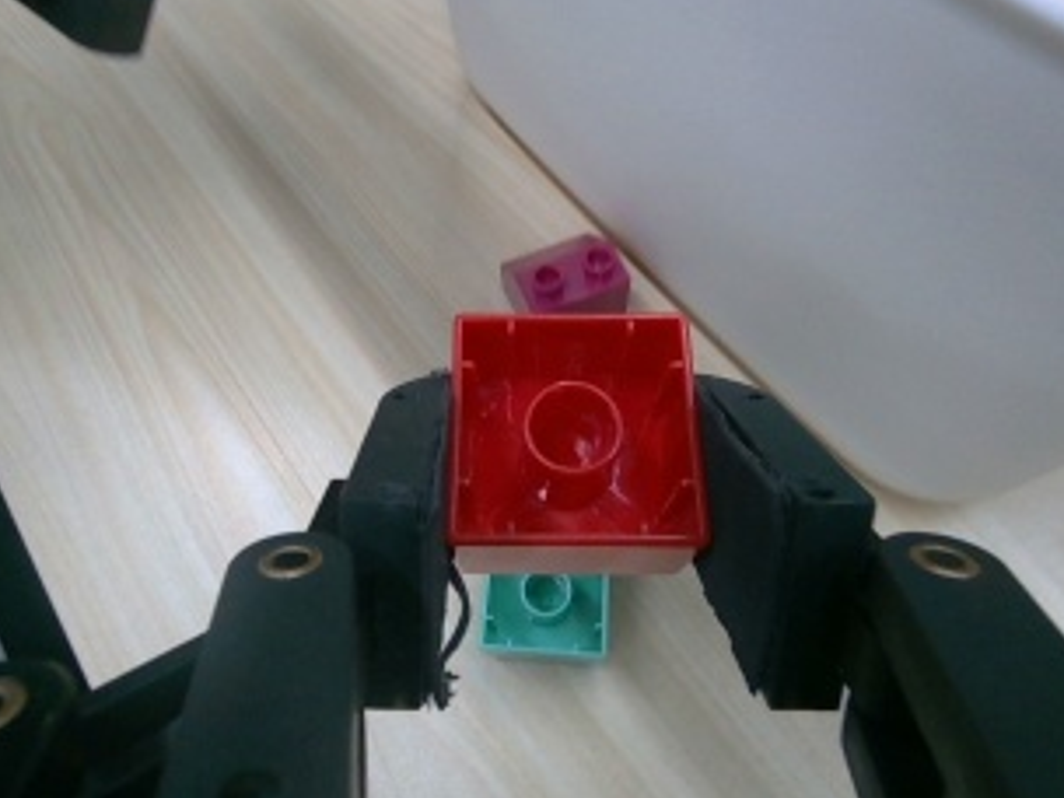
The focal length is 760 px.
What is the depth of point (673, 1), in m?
0.157
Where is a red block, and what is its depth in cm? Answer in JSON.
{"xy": [621, 463], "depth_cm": 9.5}
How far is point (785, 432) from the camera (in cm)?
8.5
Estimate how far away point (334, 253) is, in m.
0.272
